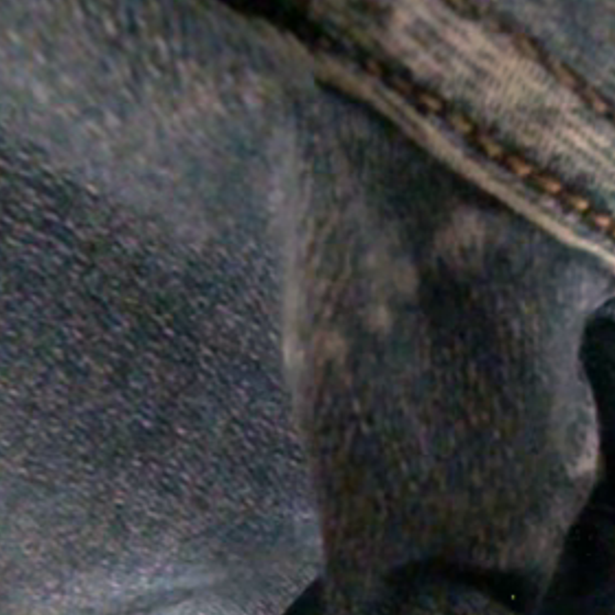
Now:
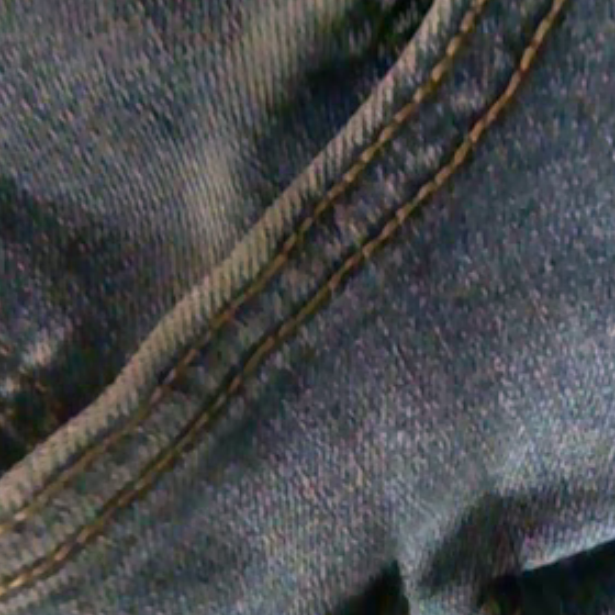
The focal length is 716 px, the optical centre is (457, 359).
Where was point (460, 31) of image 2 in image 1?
out of view
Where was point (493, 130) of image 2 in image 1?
out of view
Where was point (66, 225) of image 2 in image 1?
out of view
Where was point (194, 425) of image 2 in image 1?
out of view
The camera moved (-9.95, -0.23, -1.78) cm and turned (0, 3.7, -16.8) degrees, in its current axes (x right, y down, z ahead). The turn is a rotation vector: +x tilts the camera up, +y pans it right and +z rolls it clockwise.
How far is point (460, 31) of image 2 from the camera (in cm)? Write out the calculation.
Match in image 1: out of view, so can't triangulate
Depth by eye: about 7.7 cm
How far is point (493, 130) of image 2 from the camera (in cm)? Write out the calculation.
Match in image 1: out of view, so can't triangulate
Depth by eye: about 8.1 cm
